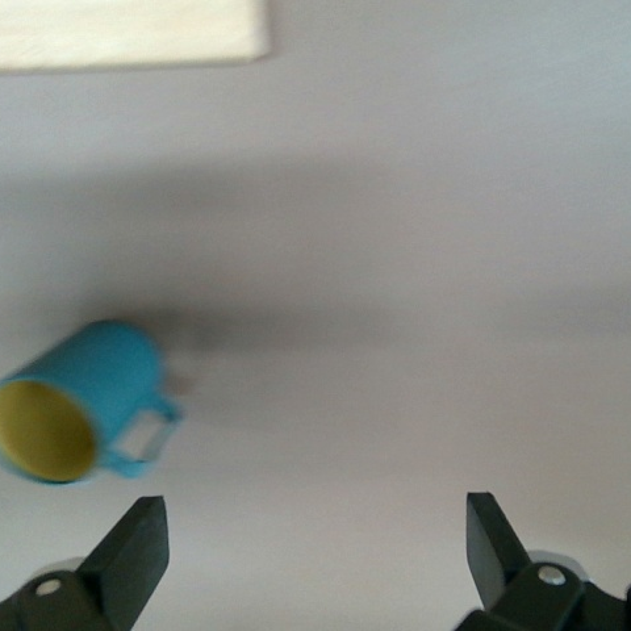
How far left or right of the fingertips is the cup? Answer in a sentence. The left/right gap between the gripper fingers and the cup measures 6.6 inches to the left.
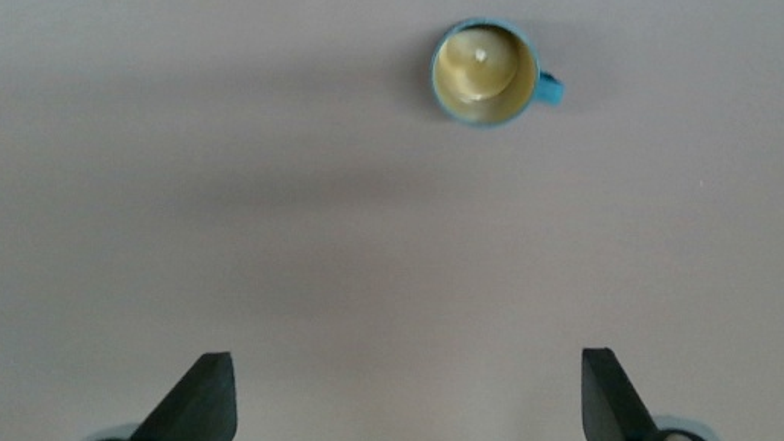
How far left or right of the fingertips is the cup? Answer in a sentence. The left/right gap between the gripper fingers and the cup measures 1.9 inches to the right.
